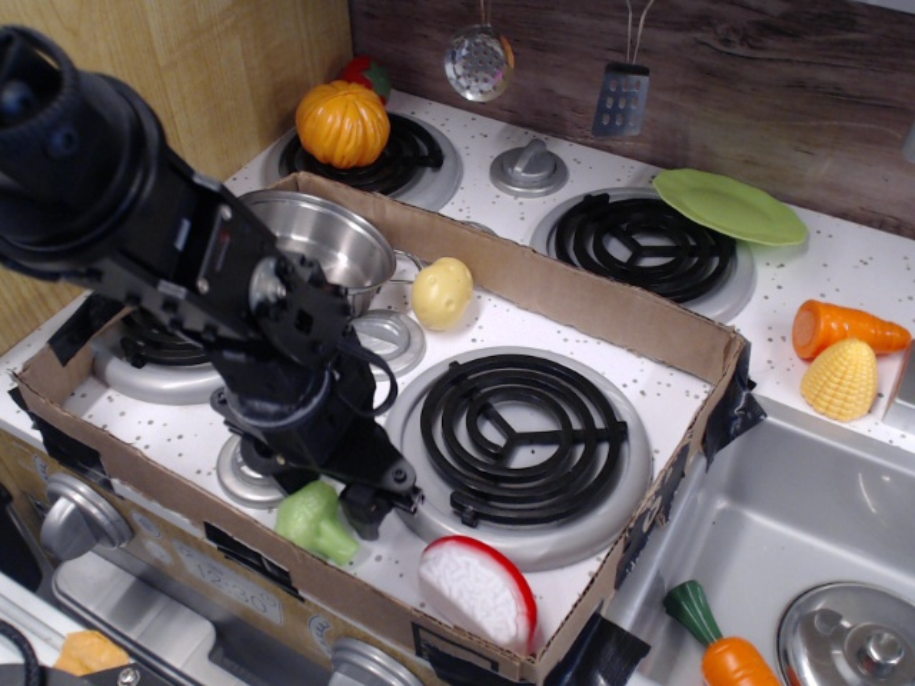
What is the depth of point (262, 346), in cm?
29.5
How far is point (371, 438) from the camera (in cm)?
36.1
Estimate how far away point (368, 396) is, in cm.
37.2
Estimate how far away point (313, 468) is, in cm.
35.7
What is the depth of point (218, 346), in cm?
29.7
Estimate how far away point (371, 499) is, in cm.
36.2
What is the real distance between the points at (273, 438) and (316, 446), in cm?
1.9
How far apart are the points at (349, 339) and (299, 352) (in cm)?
4.9
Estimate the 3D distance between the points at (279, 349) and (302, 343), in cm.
1.5
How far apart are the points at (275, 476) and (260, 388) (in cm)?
9.9
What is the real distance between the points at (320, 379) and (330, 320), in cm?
2.7
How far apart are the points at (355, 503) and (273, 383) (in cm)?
8.4
